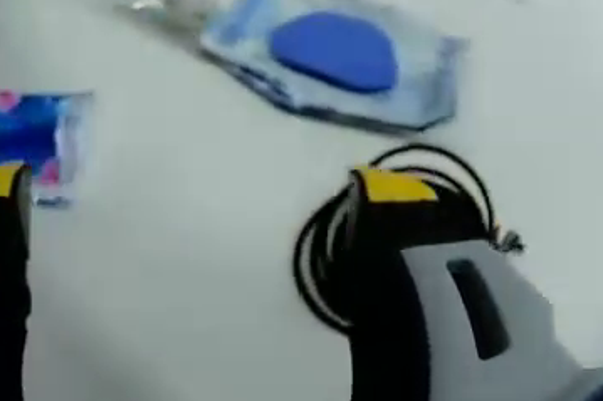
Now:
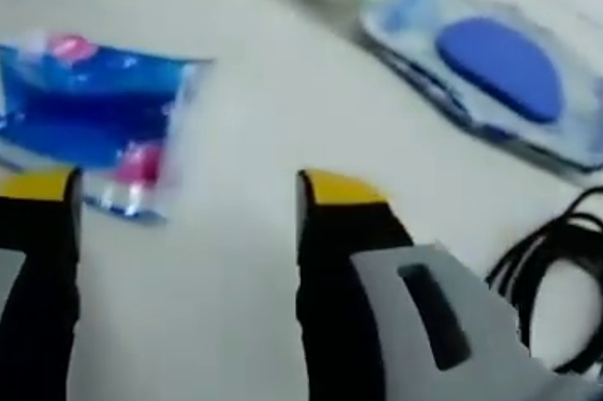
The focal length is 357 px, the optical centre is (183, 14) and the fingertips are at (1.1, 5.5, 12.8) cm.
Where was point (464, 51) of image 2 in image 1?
[291, 46]
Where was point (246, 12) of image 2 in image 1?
[121, 48]
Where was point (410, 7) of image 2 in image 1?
[247, 17]
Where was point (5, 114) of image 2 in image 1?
out of view
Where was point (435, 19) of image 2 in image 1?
[273, 21]
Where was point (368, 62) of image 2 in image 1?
[211, 72]
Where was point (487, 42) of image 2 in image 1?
[318, 34]
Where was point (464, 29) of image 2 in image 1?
[296, 26]
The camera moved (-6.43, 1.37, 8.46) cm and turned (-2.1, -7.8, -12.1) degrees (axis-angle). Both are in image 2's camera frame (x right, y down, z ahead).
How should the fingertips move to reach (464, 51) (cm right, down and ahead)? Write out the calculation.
In image 1: (291, 46)
Lens distortion: too large to triangulate
Depth: about 17.5 cm
Right of the camera: about 18.0 cm
Down from the camera: about 2.4 cm
From the fingertips = (right, down, depth) - fingertips = (18.0, 2.4, 17.5) - (1.1, 5.5, 12.8) = (16.9, -3.1, 4.7) cm
Between the fingers? no
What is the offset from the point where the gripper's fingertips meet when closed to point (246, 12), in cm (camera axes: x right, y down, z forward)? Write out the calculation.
In image 1: (121, 48)
Lens distortion: small
With the camera's turn undone = (121, 48) rotated by (2.1, 7.8, 12.1) degrees = (166, 26)
Disparity in x = 166 - 246 = -80 px
Pixels from centre = 166 - 183 = -17 px
Depth = (focal length * move right - pixels from centre * move ahead) / disparity = (357 * (-6.43) - (-17) * 8.46) / (-80) = (-2295.51 - (-143.82)) / (-80) = -2151.69 / (-80) = 26.9 cm
Right of the camera = (x - centre x) * depth / focal length = (246 - 183) * 26.9 / 357 = 4.7 cm
Down from the camera = (y - centre y) * depth / focal length = (12 - 14) * 26.9 / 357 = -0.2 cm
From the fingertips = (right, down, depth) - fingertips = (4.7, -0.2, 26.9) - (1.1, 5.5, 12.8) = (3.6, -5.7, 14.1) cm
Between the fingers? no
